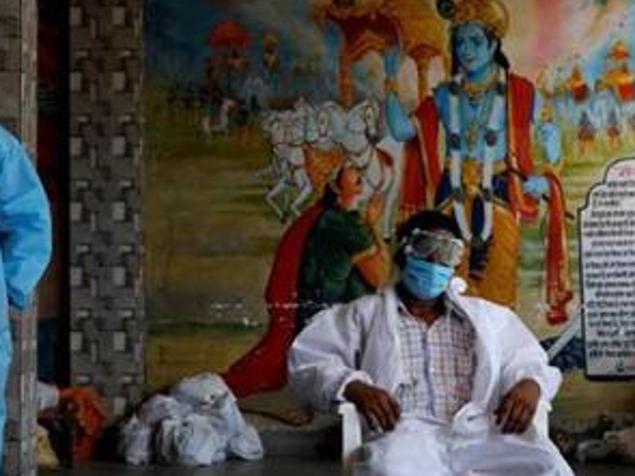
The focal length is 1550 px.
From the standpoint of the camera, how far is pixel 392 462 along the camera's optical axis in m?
4.23

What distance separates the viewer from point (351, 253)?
10.9m

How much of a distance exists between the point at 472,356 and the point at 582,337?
6448 millimetres

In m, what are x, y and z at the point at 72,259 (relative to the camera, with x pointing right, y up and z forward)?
(-1.71, -0.15, 10.76)

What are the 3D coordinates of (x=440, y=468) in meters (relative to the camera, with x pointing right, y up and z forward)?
(0.35, -0.65, 4.37)

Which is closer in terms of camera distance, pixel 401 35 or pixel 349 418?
pixel 349 418

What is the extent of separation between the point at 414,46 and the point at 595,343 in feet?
8.03

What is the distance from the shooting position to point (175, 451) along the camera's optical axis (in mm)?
9834

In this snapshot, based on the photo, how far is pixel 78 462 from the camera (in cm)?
1000

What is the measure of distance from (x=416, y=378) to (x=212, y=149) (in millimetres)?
6486

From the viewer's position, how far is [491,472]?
4381 mm

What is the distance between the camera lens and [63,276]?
1087 centimetres

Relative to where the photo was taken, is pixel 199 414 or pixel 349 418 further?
pixel 199 414

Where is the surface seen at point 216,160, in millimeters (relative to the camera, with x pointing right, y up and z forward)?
(-718, 550, 10954)

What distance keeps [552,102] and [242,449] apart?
327 cm

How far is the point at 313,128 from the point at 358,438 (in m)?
6.56

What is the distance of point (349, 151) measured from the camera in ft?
35.8

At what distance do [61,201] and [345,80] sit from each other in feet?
7.16

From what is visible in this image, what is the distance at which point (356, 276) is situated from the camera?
1089cm

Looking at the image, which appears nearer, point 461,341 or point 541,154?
point 461,341

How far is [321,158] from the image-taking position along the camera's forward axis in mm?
10930
